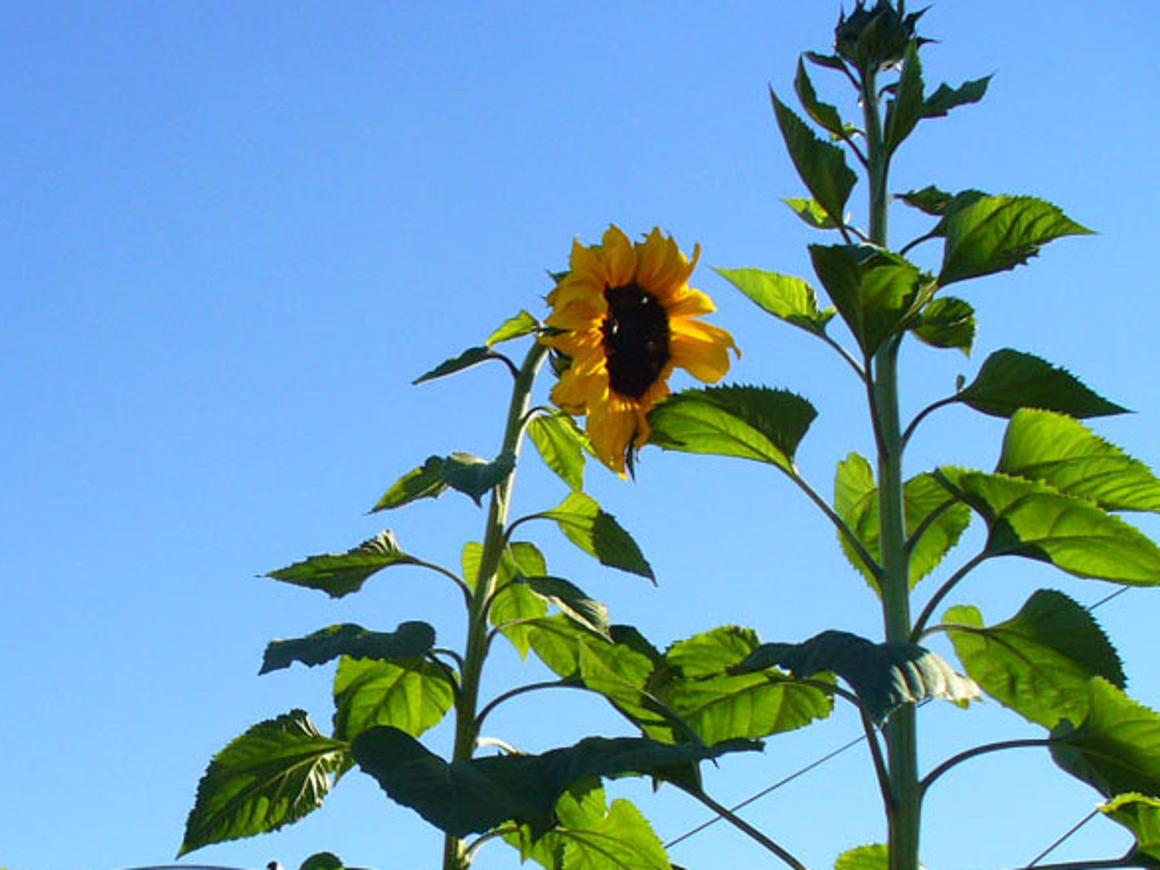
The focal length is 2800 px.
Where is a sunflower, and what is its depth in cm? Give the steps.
Position in the image: (629, 337)
Edge pixels: (609, 465), (653, 228)
Apparent size = sqrt((653 - 609)^2 + (465 - 228)^2) = 241 px
Actual size: about 19.4 cm
Depth = focal length * actual size / apparent size = 2800 * 19.4 / 241 = 225.4 cm
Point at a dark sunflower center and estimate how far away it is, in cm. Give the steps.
Position in the image: (635, 341)
Edge pixels: (633, 283), (635, 398)
Apparent size = sqrt((635 - 633)^2 + (398 - 283)^2) = 115 px
Actual size: about 9.2 cm
Depth = focal length * actual size / apparent size = 2800 * 9.2 / 115 = 224.0 cm
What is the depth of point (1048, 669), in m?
2.036
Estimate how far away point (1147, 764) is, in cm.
191.6
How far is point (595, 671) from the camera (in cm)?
220.4
